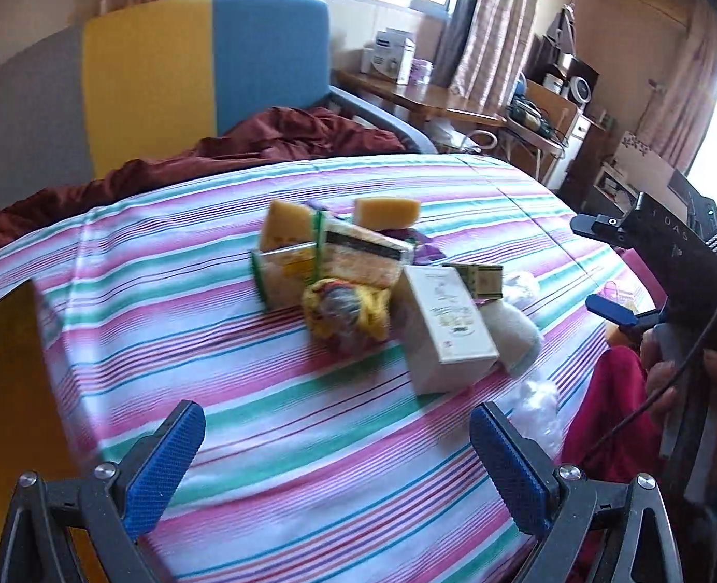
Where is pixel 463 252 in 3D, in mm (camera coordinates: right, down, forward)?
(134, -50, 388)

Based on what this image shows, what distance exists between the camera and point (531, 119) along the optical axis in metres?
1.372

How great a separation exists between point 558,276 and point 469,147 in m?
0.883

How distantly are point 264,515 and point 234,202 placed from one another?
0.344 m

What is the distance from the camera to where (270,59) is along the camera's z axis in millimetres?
727

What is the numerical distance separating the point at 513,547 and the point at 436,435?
0.116 m

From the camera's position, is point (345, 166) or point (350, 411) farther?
point (345, 166)

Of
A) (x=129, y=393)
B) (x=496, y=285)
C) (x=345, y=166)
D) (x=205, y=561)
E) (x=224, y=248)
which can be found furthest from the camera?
(x=345, y=166)

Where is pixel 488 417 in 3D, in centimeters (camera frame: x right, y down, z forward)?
(4.5, 4.2, 9.5)

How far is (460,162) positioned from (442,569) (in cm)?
67.4

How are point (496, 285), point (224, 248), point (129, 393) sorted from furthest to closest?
1. point (224, 248)
2. point (496, 285)
3. point (129, 393)

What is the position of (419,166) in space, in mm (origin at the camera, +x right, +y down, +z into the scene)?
(115, -230, 546)

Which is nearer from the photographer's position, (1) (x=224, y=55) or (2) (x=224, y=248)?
(2) (x=224, y=248)

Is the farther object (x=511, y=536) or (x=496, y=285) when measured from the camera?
(x=496, y=285)

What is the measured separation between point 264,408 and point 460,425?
0.149 metres

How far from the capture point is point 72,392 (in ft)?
0.550

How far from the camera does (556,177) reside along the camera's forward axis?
6.247 feet

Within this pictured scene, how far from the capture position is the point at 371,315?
238mm

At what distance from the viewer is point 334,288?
0.770ft

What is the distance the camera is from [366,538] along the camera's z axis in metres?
0.155

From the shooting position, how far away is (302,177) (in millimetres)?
436

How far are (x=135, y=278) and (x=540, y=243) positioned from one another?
561 millimetres

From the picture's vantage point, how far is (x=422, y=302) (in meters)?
0.239
